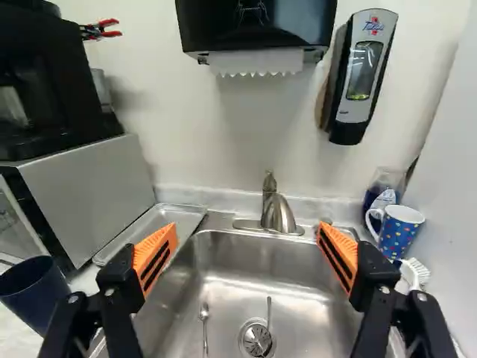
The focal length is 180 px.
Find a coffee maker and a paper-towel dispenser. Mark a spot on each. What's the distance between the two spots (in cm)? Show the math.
Coffee maker: pixel (52, 113), depth ~ 40.7 cm
Paper-towel dispenser: pixel (212, 25), depth ~ 32.9 cm
Difference across the image ~ 41.5 cm
Depth difference = 40.7 - 32.9 = 7.8 cm
Total distance = sqrt(difference across the image**2 + depth difference**2) = sqrt(41.5**2 + 7.8**2) = 42.2 cm
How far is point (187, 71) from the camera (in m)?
0.573
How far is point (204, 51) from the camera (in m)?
0.360
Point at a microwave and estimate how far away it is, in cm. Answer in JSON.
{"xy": [68, 201], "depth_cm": 42.0}
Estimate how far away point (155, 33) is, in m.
0.540
